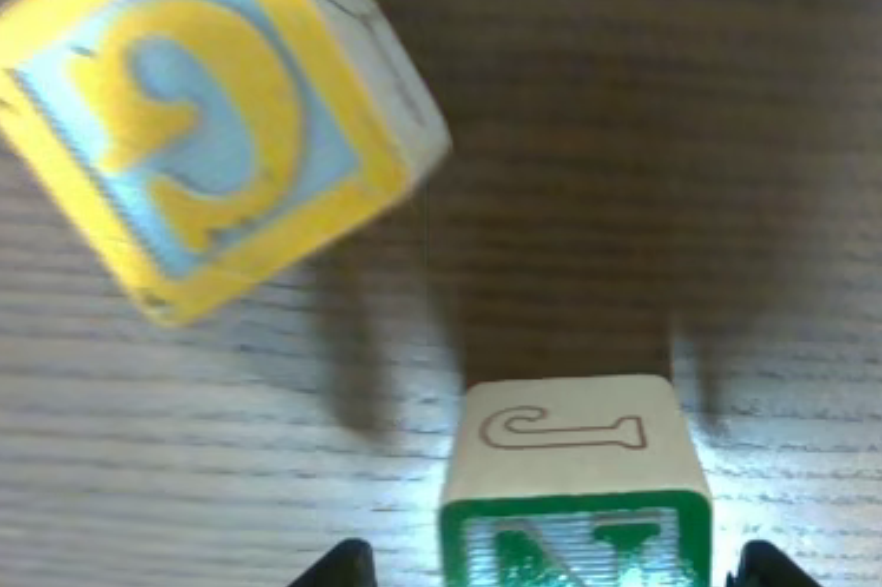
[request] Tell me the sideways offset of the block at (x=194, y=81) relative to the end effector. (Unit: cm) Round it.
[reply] 3 cm left to line up with the block at (x=194, y=81).
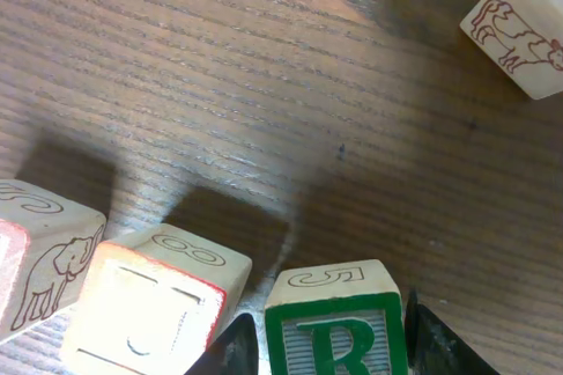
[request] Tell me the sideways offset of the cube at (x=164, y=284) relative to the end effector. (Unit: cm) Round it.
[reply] 3 cm left to line up with the cube at (x=164, y=284).
